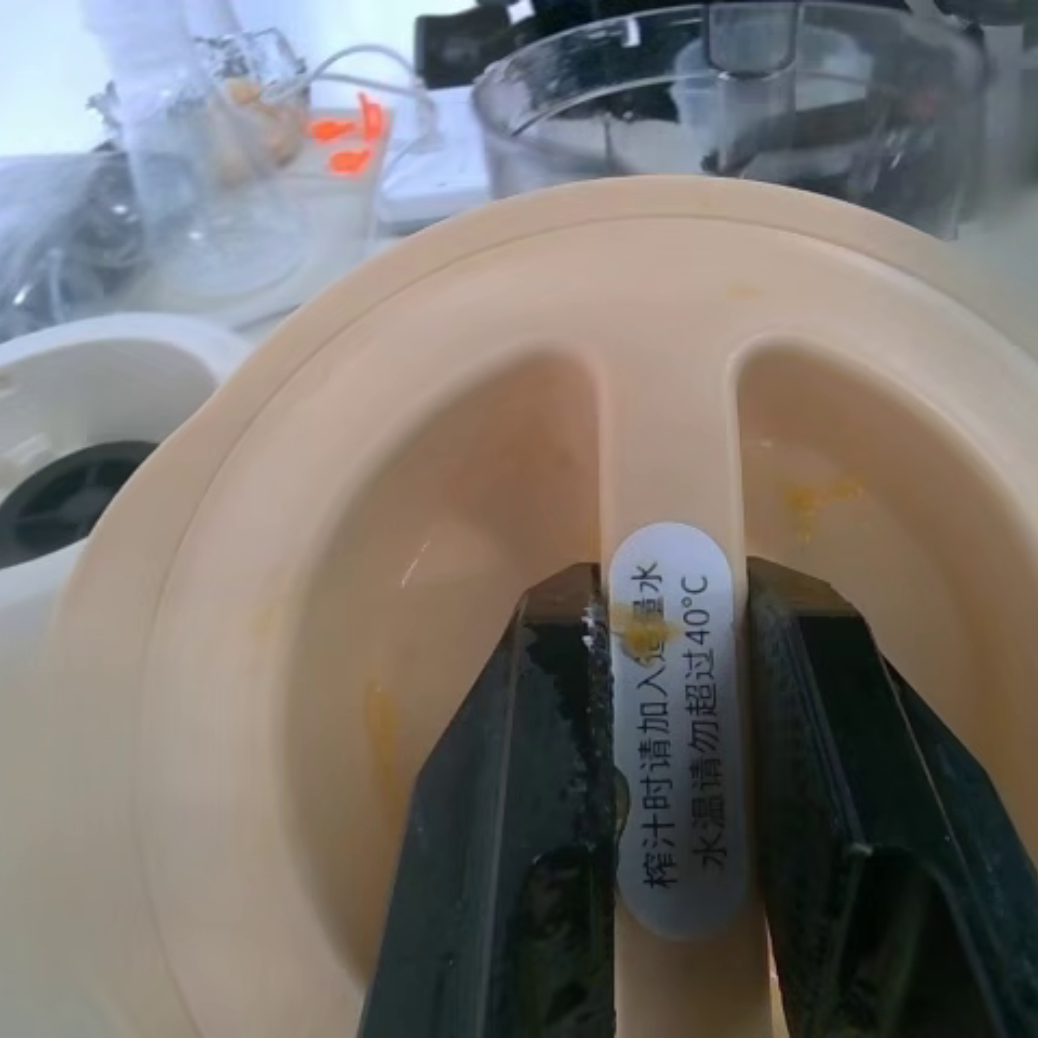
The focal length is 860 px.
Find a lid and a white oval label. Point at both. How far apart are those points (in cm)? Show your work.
Lid: pixel (768, 368), depth ≈ 10.8 cm
White oval label: pixel (677, 714), depth ≈ 8.1 cm
Difference across the image ≈ 4.0 cm
Depth difference = 10.8 − 8.1 = 2.7 cm
Total distance = √(difference across the image² + depth difference²) = √(4.0² + 2.7²) = 4.8 cm
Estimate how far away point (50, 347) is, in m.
0.213
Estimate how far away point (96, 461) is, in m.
0.208
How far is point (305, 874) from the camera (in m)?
0.087
